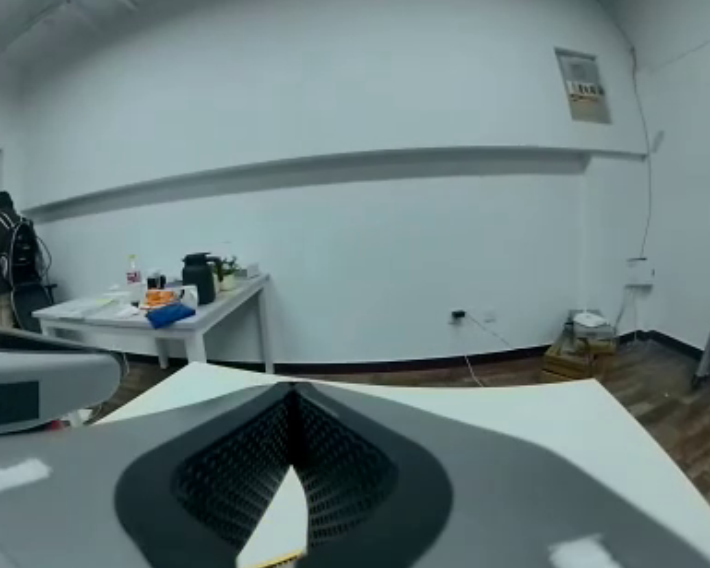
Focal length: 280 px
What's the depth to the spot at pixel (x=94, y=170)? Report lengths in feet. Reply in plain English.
The range from the camera to the spot at pixel (x=94, y=170) is 4.9 feet.
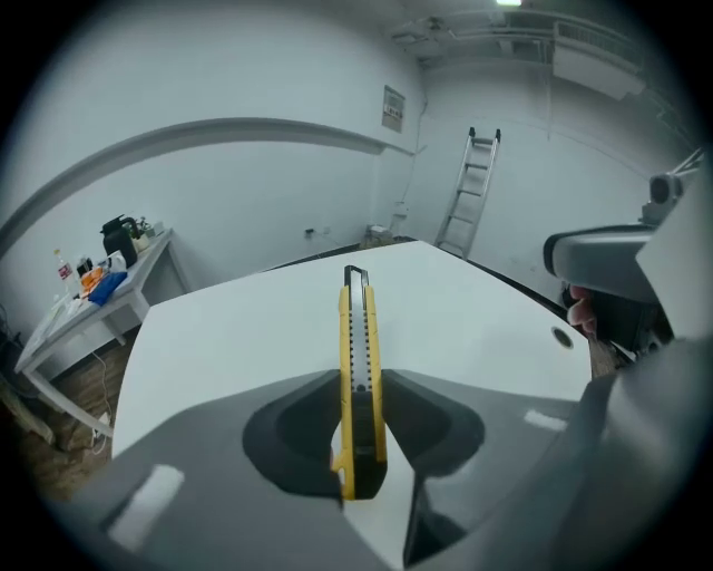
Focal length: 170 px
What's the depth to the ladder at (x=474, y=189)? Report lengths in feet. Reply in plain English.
The range from the camera to the ladder at (x=474, y=189) is 5.4 feet.
